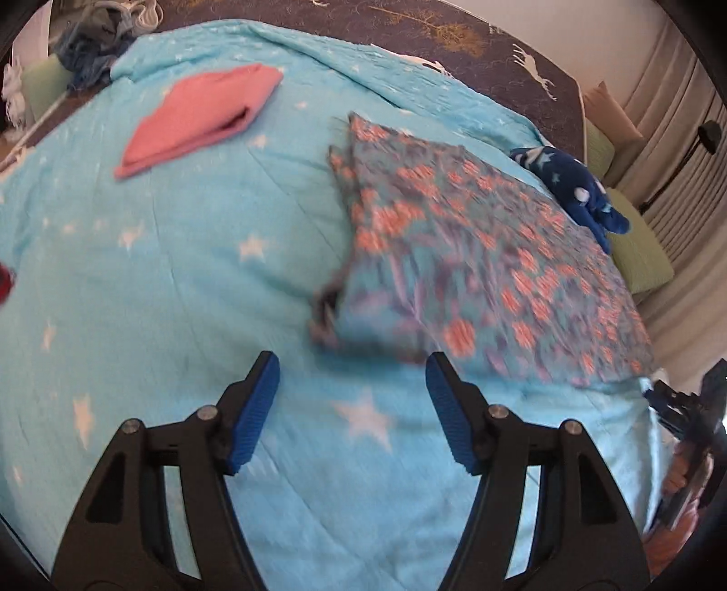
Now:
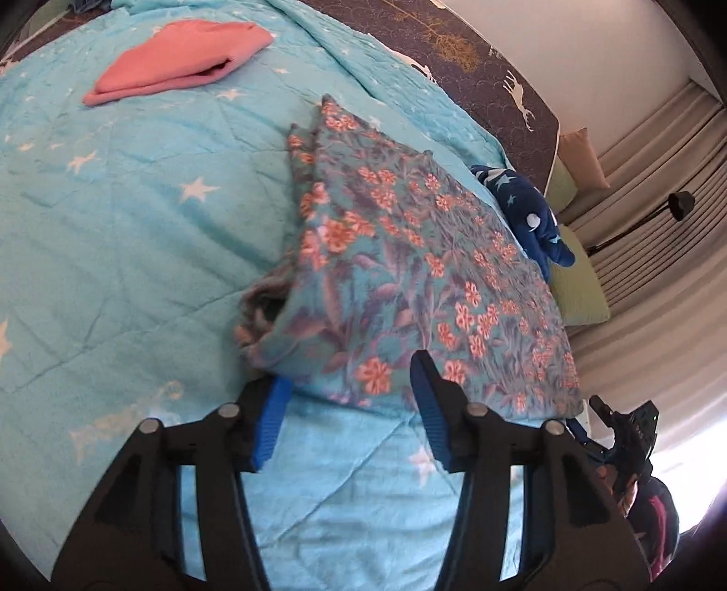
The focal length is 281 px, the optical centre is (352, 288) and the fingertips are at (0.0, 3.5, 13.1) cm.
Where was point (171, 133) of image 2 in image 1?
[213, 193]
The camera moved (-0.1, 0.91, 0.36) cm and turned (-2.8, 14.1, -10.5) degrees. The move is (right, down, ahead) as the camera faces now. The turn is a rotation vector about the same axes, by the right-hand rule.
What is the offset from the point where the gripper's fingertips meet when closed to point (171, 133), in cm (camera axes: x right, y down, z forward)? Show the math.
In image 1: (213, 193)
Lens distortion: too large to triangulate
Depth ~ 14.0 cm
Right of the camera ~ -12.4 cm
Down from the camera ~ -10.6 cm
Offset = (right, down, depth) - fingertips = (-12.4, -10.6, 14.0) - (0.0, 3.5, 13.1) = (-12.4, -14.1, 0.9) cm
Between the fingers? no
